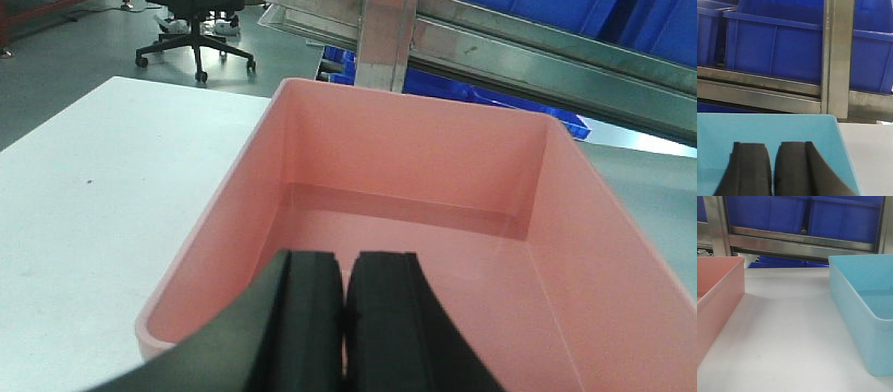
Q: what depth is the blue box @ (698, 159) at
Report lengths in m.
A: 0.491
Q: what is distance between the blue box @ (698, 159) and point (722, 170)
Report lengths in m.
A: 0.044
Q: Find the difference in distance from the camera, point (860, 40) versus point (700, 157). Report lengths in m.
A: 0.228
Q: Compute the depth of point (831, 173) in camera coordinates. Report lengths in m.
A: 0.093
